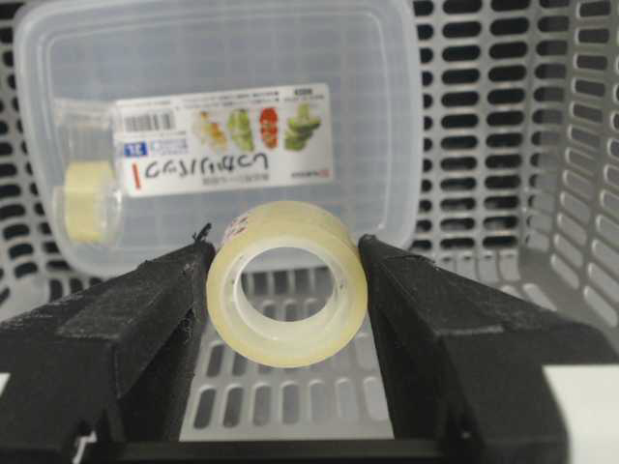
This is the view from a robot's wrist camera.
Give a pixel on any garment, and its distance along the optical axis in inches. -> Not in this picture.
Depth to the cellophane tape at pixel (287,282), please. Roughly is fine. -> About 16 inches.
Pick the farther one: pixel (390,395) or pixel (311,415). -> Pixel (311,415).
